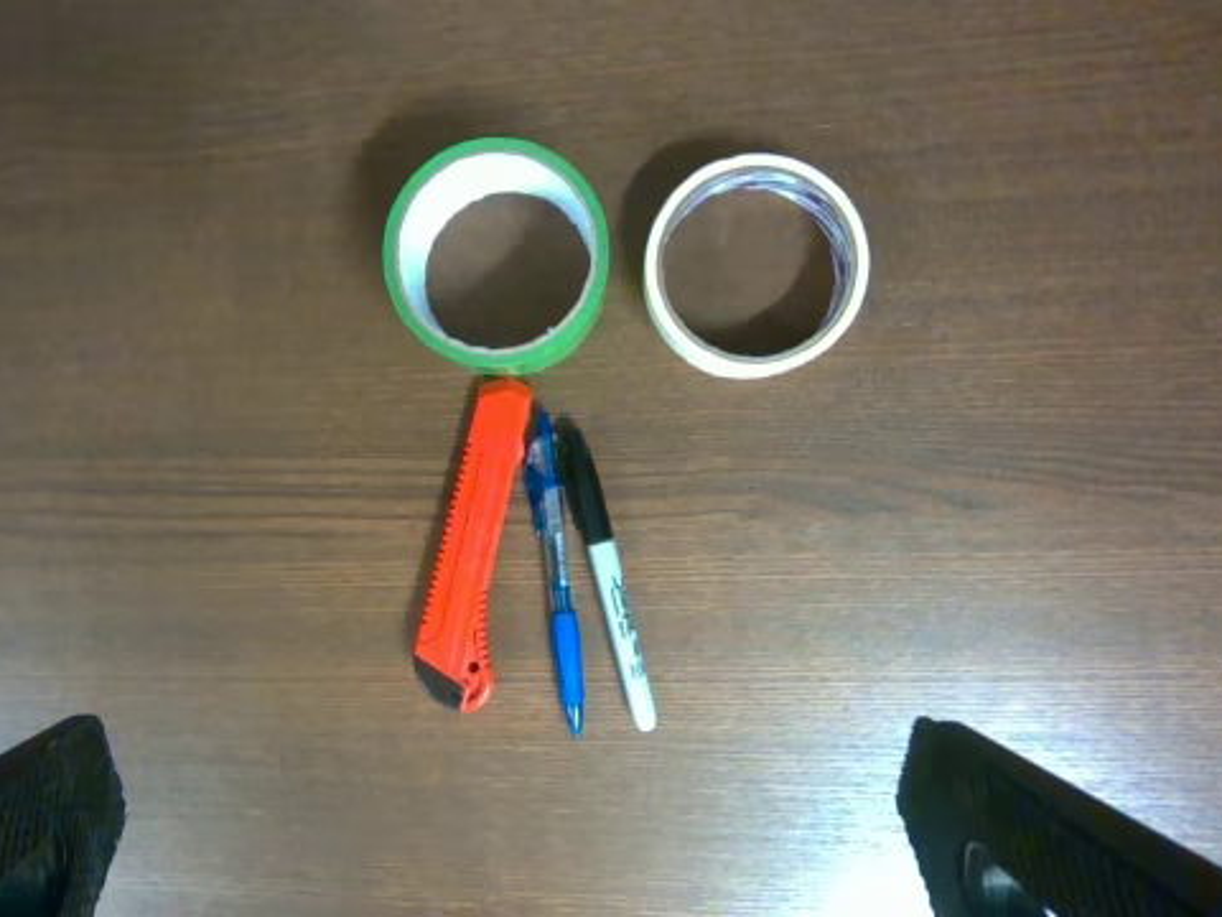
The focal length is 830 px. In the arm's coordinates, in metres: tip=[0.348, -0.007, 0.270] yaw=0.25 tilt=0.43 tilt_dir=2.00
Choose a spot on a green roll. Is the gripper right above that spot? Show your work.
Green roll: pixel (487, 166)
Spot straight below the gripper: (571, 532)
Gap right in the picture ≈ -0.035 m
Gap up in the picture ≈ 0.153 m
Picture right, in the arm's axes = (cos(yaw), sin(yaw)) = (cos(0.25), sin(0.25)) = (0.969, 0.247)
Picture up, in the arm's axes = (-sin(yaw), cos(yaw)) = (-0.247, 0.969)
Move = gap right × picture right + gap up × picture up = -0.035 × (0.969, 0.247) + 0.153 × (-0.247, 0.969) = (-0.072, 0.140) m
Goal = tip + move = (0.348, -0.007) + (-0.072, 0.140) = (0.276, 0.133) m
Distance to move = √((-0.072)² + 0.140²) = 0.157 m
Lined up (within 0.02 m)? 0.157 ≥ 0.02, so no
